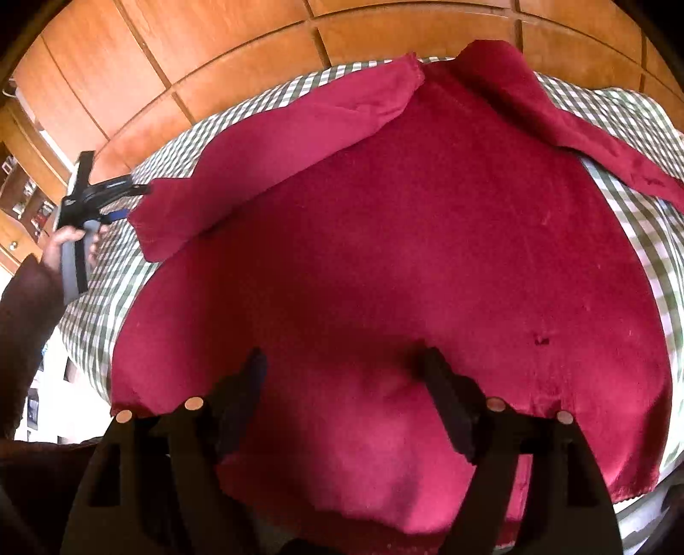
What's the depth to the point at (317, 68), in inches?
It's roughly 14.9 in from the lens.
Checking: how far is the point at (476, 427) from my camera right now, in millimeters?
Its depth is about 61 mm.
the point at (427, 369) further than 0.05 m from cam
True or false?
True
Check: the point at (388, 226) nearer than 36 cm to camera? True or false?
True
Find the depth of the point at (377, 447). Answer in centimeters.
Roughly 9.9 cm.
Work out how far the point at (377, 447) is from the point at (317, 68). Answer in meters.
Best guess: 0.568 m.
